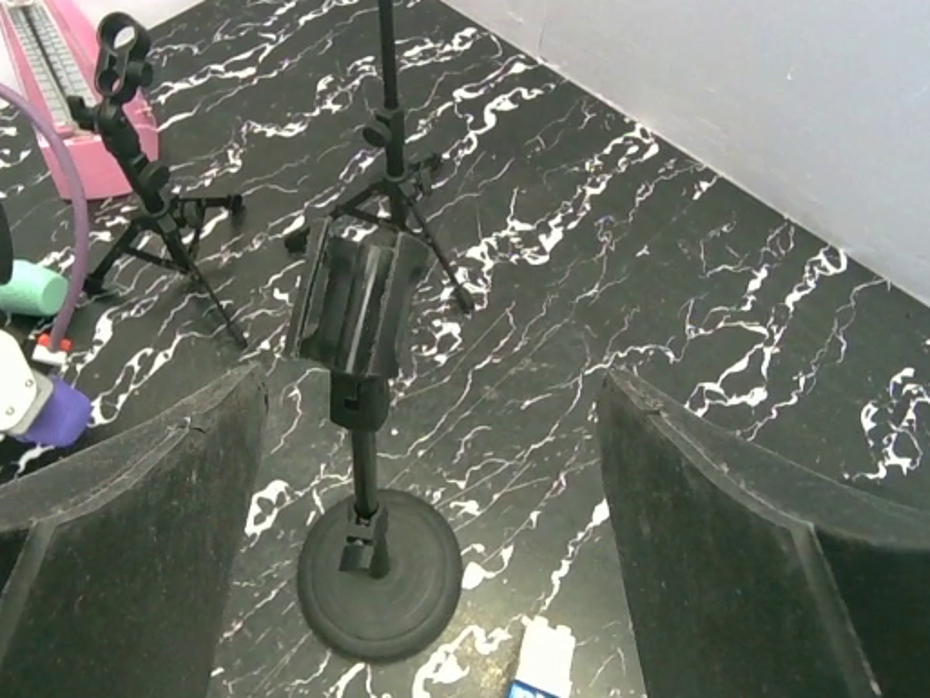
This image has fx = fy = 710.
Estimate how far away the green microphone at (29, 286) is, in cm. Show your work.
Real span ≈ 4.4 cm
Edge pixels: (18, 315), (37, 266)
Span in the image = sqrt((37 - 18)^2 + (315 - 266)^2) = 53 px
Distance = focal length * real span / span in the image = 710 * 4.4 / 53 = 58.9 cm
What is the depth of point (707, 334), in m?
0.607
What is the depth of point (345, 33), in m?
0.822
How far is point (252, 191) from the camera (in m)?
0.693
